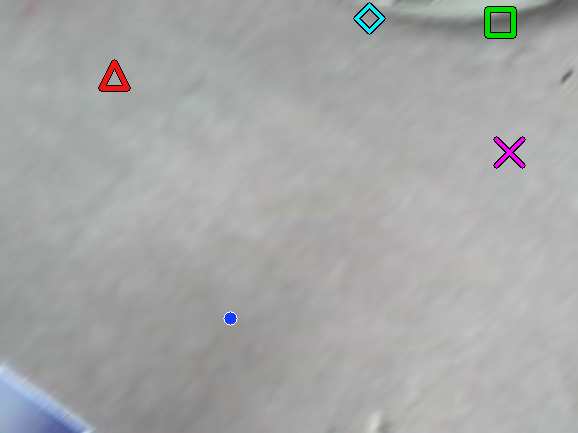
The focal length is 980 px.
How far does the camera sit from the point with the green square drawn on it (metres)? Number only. 0.470
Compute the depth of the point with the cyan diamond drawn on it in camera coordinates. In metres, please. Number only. 0.481
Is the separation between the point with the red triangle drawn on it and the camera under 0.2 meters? No
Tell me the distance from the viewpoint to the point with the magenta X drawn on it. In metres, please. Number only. 0.448
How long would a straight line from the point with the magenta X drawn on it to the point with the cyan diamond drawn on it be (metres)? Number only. 0.096
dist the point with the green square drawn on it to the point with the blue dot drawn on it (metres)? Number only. 0.190
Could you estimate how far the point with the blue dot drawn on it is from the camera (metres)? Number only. 0.442
